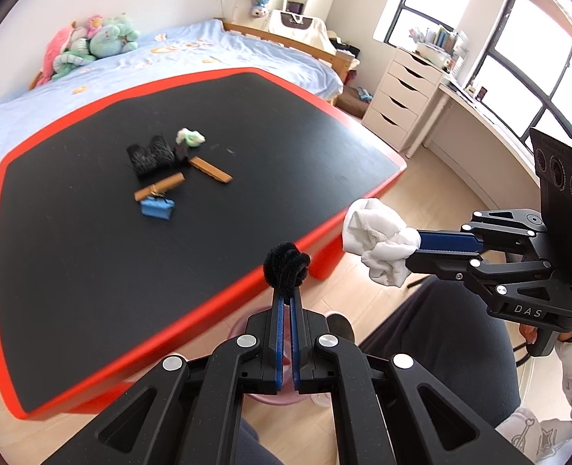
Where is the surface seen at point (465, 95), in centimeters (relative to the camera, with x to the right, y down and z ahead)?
(118.4, -90.9, 103.1)

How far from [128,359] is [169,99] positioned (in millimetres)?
435

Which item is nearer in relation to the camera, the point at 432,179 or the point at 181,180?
the point at 181,180

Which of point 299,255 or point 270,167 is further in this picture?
point 270,167

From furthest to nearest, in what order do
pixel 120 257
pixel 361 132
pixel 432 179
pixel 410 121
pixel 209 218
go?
1. pixel 432 179
2. pixel 410 121
3. pixel 361 132
4. pixel 209 218
5. pixel 120 257

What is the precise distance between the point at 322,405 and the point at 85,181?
701mm

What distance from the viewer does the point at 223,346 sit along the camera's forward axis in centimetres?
7.3

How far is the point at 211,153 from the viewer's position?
0.293 metres

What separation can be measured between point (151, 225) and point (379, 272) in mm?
212

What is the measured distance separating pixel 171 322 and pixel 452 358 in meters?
0.300

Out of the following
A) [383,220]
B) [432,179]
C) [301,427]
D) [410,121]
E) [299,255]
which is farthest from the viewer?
[432,179]

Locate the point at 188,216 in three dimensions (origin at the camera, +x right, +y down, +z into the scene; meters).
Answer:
(-0.100, -0.016, 0.229)

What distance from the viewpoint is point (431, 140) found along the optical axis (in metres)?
1.629

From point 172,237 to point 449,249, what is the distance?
23.9 cm

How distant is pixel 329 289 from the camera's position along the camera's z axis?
743 millimetres

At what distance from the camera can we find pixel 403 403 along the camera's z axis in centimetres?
4.8

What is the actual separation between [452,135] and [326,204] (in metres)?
1.935

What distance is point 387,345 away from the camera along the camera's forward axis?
1.075ft

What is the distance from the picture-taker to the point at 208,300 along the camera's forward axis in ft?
0.614

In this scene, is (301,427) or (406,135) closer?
(301,427)

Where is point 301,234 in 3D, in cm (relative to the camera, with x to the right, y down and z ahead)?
(1.6, 0.2, 24.9)

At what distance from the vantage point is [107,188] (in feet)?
0.734

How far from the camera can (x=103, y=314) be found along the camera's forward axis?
0.497ft
